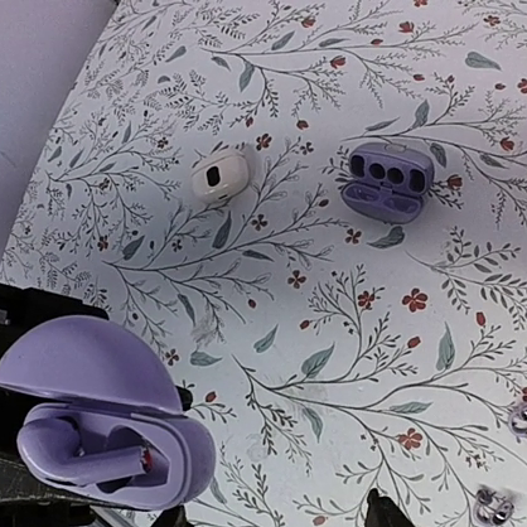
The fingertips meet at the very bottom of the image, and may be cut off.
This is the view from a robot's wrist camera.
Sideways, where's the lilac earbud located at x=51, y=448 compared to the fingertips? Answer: 5.1 cm left.
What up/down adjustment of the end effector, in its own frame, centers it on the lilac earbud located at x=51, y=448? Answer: 2.2 cm up.
